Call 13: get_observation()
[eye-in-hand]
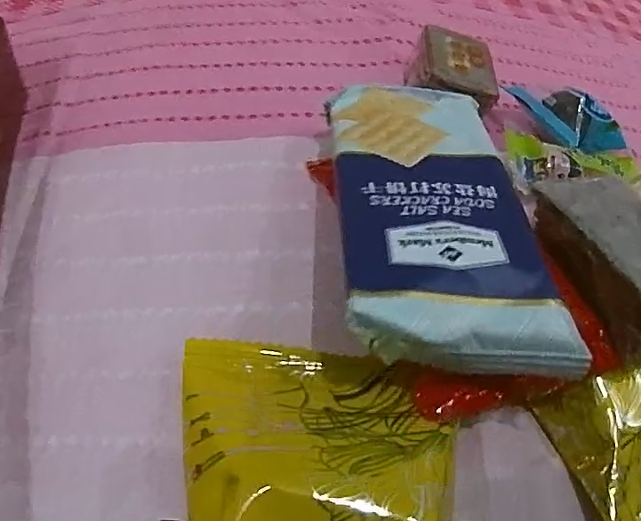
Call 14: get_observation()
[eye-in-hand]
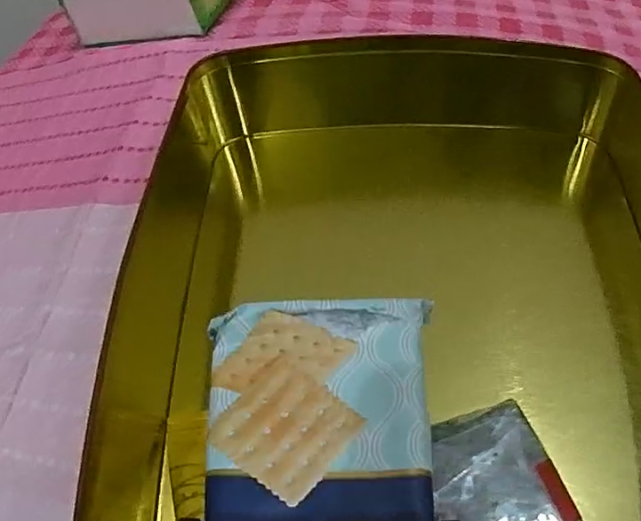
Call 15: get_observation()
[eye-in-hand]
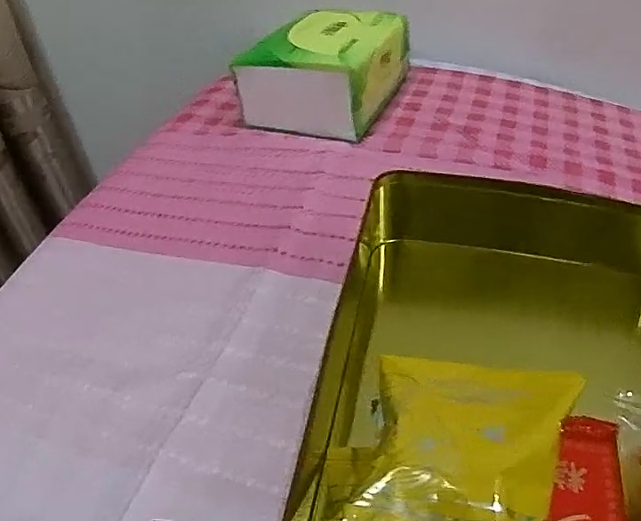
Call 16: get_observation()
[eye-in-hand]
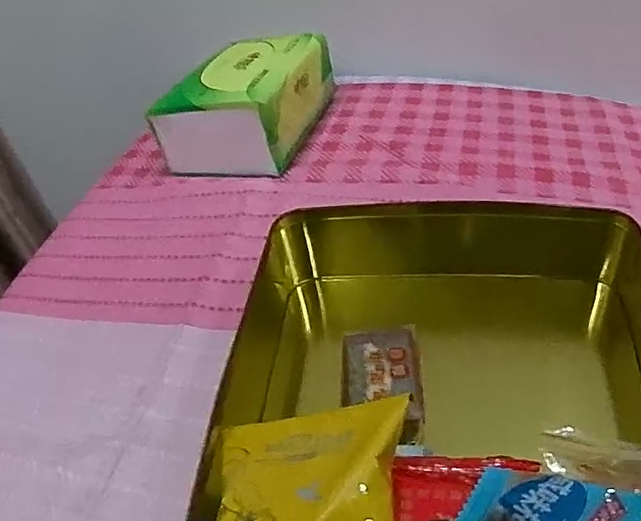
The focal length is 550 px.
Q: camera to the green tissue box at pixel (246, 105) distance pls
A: approx. 35.0 cm
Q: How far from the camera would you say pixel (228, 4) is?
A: approx. 48.4 cm
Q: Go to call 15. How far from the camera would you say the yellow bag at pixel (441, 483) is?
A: approx. 13.8 cm
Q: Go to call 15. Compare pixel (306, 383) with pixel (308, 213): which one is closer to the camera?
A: pixel (306, 383)
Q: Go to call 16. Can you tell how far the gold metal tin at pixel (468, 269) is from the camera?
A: approx. 27.5 cm
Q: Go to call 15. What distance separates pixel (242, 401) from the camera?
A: approx. 23.7 cm
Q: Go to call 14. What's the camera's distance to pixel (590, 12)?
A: approx. 30.2 cm
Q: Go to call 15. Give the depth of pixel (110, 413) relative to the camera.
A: approx. 23.8 cm
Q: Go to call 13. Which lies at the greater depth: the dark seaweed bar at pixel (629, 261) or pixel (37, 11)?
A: pixel (37, 11)
